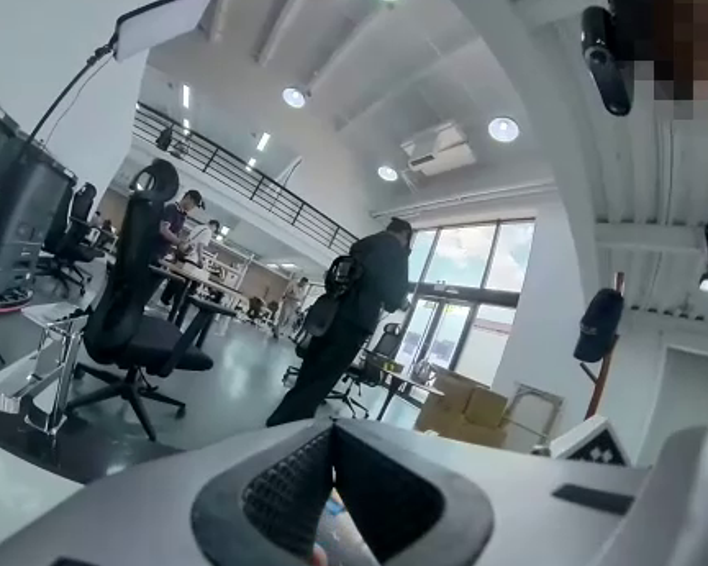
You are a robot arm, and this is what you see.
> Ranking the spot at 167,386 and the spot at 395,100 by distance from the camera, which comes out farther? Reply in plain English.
Between the spot at 167,386 and the spot at 395,100, the more distant from the lens is the spot at 395,100.
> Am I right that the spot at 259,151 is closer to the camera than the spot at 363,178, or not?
yes
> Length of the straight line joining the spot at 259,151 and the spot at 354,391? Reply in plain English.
The actual distance between the spot at 259,151 and the spot at 354,391 is close to 608 cm.
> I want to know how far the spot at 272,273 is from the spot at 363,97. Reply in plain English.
The distance from the spot at 272,273 to the spot at 363,97 is 470 cm.
